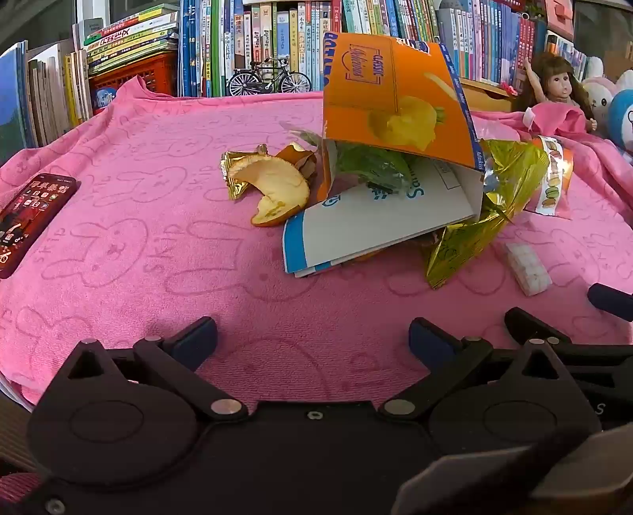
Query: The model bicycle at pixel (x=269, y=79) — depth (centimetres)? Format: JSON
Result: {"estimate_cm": 56}
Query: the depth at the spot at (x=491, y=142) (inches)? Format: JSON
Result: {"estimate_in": 7}
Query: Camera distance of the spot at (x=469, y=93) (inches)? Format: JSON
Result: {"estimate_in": 22}
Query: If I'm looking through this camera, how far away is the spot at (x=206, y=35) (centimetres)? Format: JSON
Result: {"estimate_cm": 47}
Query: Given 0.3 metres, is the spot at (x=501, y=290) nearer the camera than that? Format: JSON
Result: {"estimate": true}
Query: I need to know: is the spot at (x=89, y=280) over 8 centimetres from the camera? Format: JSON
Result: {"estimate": true}
